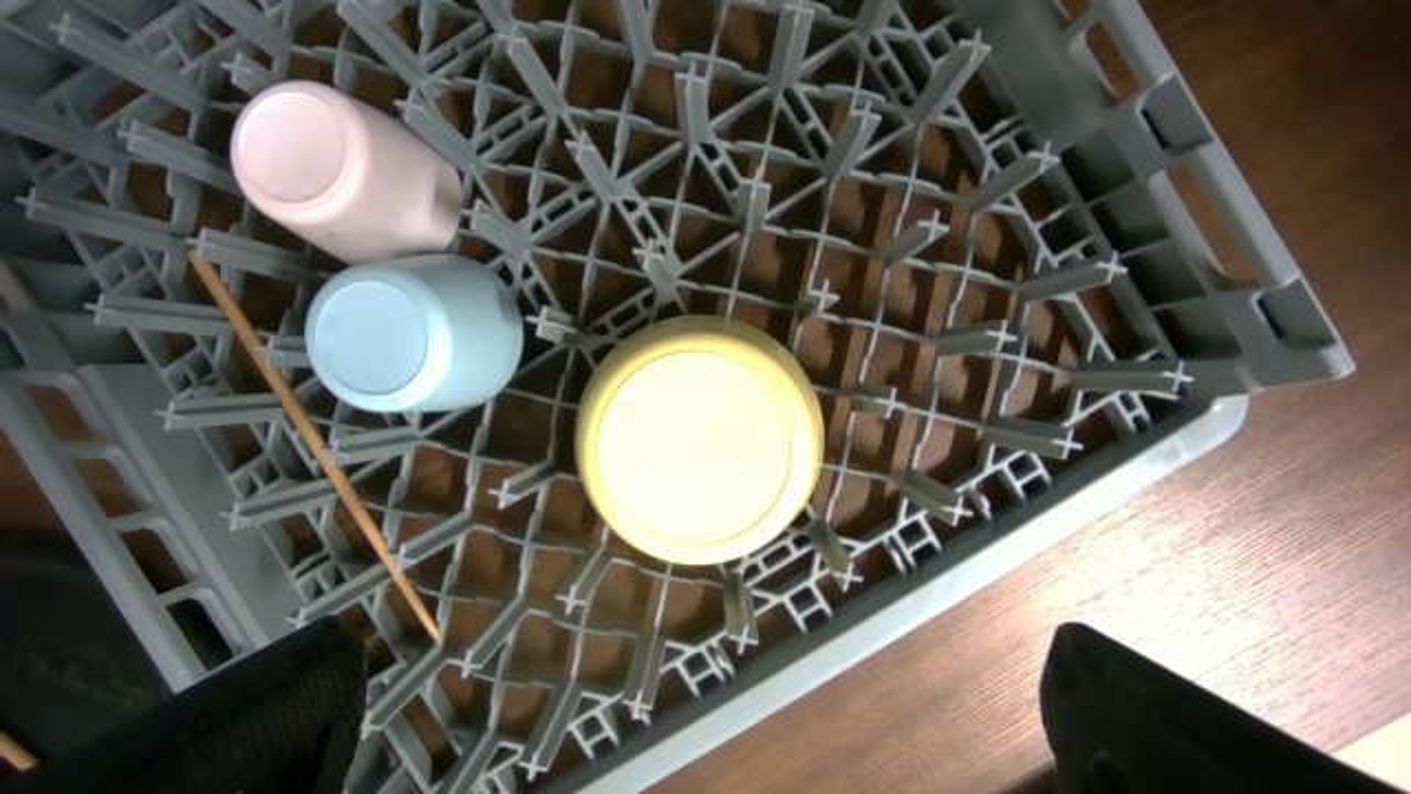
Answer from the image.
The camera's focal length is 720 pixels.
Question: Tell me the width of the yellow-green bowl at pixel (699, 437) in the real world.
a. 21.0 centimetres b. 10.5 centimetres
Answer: b

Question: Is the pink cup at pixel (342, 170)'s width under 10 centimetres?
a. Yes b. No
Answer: a

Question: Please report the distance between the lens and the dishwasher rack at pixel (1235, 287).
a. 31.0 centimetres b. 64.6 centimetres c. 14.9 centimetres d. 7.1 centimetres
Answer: a

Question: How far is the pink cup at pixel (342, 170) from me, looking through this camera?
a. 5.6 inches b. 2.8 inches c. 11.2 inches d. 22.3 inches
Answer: c

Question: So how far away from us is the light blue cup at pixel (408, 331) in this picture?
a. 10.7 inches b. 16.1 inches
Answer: a

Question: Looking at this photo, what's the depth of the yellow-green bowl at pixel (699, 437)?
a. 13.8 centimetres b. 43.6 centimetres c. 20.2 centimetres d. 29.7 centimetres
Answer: d

